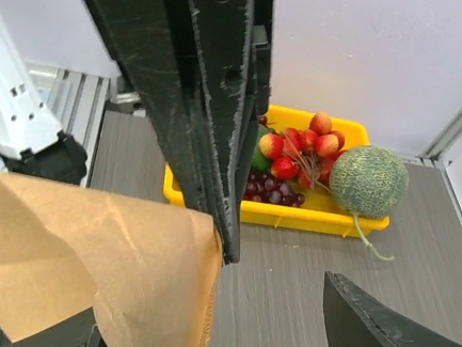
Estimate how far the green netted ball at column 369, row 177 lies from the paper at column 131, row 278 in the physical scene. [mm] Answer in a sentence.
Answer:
A straight line from the paper at column 131, row 278 to the green netted ball at column 369, row 177 would be 560 mm long.
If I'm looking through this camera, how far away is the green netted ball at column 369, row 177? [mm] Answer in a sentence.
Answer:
The green netted ball at column 369, row 177 sits 614 mm from the camera.
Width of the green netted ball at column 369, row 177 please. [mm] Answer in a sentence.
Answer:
The real width of the green netted ball at column 369, row 177 is roughly 112 mm.
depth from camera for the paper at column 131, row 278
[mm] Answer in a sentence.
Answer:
The paper at column 131, row 278 lies at roughly 98 mm from the camera.
